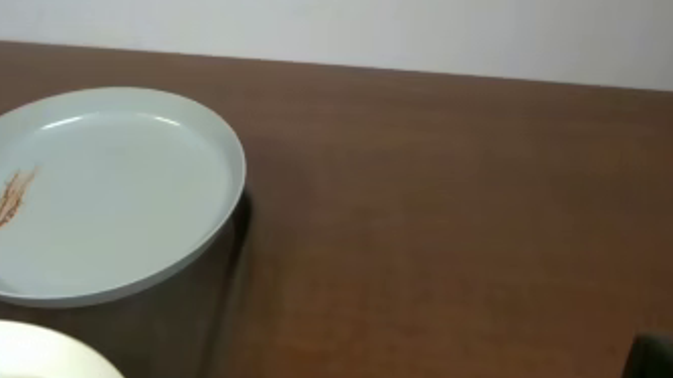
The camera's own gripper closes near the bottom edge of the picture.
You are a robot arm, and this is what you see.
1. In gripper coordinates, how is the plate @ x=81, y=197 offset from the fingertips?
left 14.0 centimetres; down 14.0 centimetres; forward 27.9 centimetres
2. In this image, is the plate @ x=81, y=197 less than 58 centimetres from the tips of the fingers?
yes
